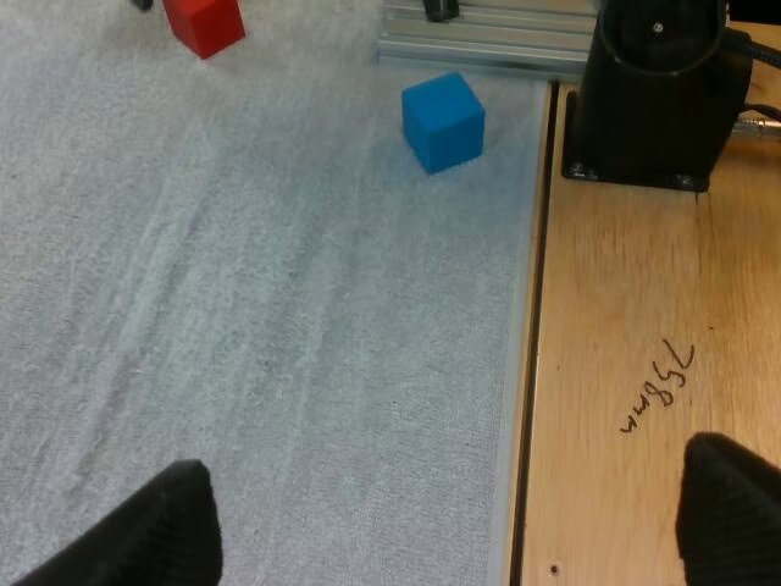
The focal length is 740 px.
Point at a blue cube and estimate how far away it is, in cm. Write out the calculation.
Location: (442, 120)
Opposite edges: (428, 81), (459, 163)
Span in pixels = √((459 - 428)² + (163 - 81)²) = 88 px
Physical span ≈ 5.6 cm
Distance from the camera = focal length × physical span / span in pixels = 740 × 5.6 / 88 = 47.1 cm
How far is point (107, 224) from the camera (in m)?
0.477
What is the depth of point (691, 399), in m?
0.405
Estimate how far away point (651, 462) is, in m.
0.388
